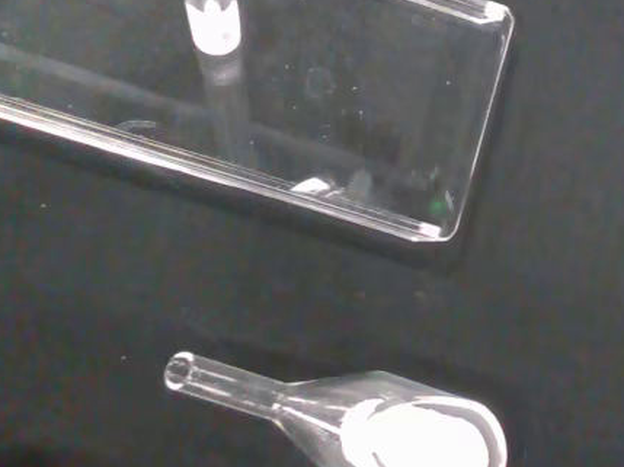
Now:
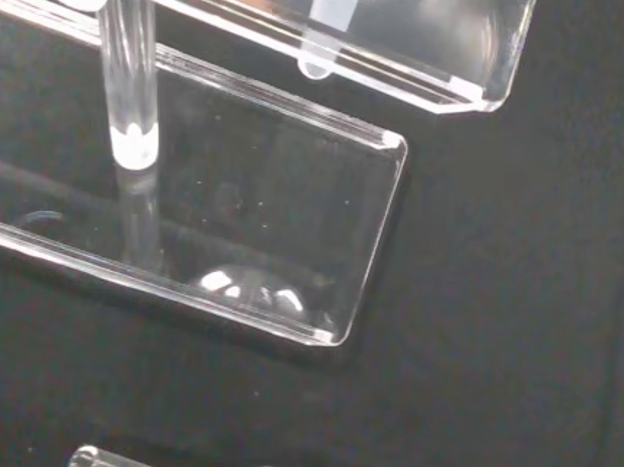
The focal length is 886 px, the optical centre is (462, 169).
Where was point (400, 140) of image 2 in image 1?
[505, 11]
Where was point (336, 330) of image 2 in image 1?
[444, 224]
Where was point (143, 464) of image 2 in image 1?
[245, 370]
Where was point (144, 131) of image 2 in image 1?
[223, 6]
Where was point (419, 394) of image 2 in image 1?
[540, 293]
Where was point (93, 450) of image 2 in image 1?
[189, 356]
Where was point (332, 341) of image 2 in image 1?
[440, 236]
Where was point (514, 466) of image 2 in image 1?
out of view
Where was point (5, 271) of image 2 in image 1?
[86, 168]
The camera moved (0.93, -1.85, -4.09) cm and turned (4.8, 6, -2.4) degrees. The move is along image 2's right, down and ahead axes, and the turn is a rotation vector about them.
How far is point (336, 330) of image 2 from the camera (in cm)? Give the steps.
Match in image 1: (444, 224)
Lens distortion: small
With the camera's turn undone = (444, 224) rotated by (-4.8, -6, 2.4) degrees = (346, 297)
Disparity in y = 297 - 330 = -33 px
Pixels from centre = 297 - 169 = 128 px
Depth = (focal length × move down - pixels from centre × move ahead) / disparity = (886 × (-1.85) - 128 × (-4.09)) / (-33) = (-1639.1 - (-523.52)) / (-33) = -1115.58 / (-33) = 33.8 cm
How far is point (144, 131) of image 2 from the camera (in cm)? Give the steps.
Match in image 1: (223, 6)
Lens distortion: small
With the camera's turn undone = (223, 6) rotated by (-4.8, -6, 2.4) degrees = (130, 66)
Disparity in y = 66 - 131 = -65 px
Pixels from centre = 66 - 169 = -103 px
Depth = (focal length × move down - pixels from centre × move ahead) / disparity = (886 × (-1.85) - (-103) × (-4.09)) / (-65) = (-1639.1 - 421.27) / (-65) = -2060.37 / (-65) = 31.7 cm
